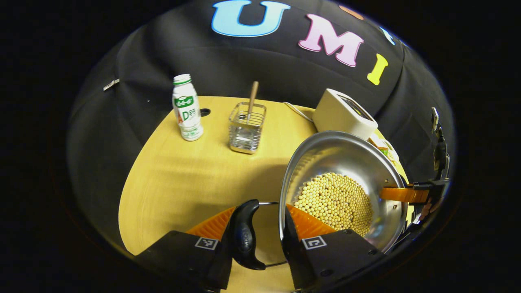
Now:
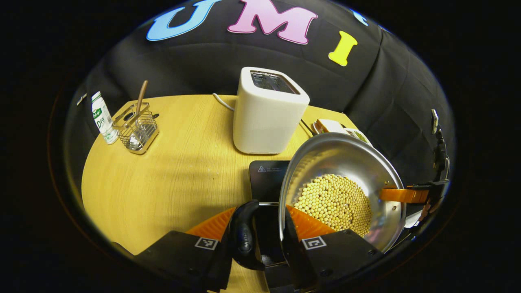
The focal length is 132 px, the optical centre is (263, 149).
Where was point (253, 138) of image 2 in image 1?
hidden
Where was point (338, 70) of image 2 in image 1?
[372, 88]
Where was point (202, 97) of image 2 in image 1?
[280, 105]
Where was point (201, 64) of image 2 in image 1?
[273, 73]
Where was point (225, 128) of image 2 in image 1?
hidden
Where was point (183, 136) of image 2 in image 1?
[288, 141]
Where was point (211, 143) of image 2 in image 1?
hidden
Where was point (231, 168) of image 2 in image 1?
hidden
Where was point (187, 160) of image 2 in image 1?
hidden
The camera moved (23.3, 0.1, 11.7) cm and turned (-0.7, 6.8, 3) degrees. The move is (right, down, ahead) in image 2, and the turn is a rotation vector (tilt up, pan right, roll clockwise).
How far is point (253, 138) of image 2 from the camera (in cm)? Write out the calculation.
Same point in image 1: hidden, so can't triangulate
Depth: about 26.2 cm
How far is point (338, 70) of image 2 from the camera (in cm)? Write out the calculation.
Same point in image 1: (372, 88)
Lens distortion: too large to triangulate
Depth: about 55.2 cm
